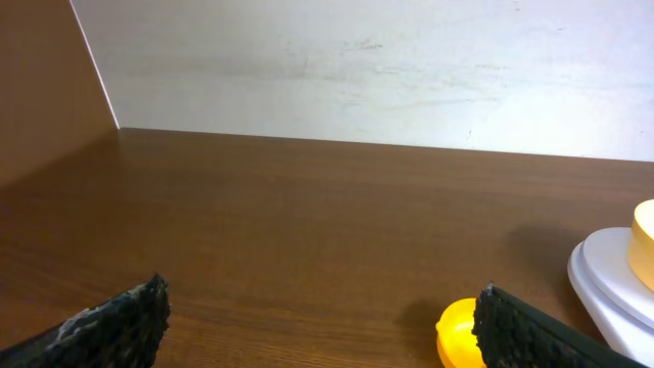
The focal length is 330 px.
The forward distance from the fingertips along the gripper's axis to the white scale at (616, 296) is 5.1 inches.
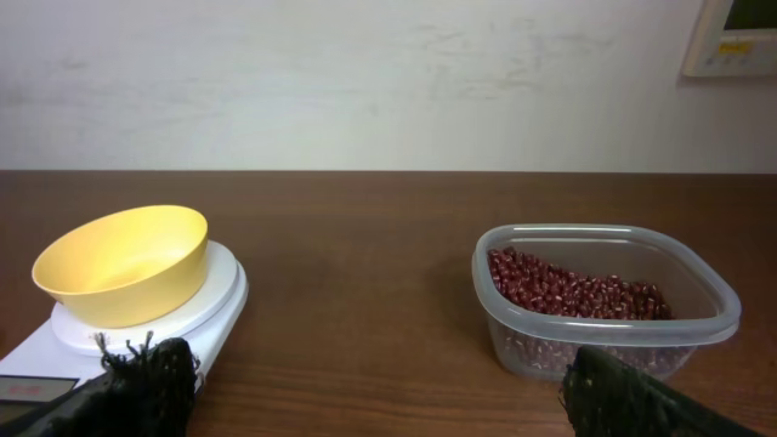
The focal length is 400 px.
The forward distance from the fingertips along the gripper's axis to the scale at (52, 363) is 5.5 inches.
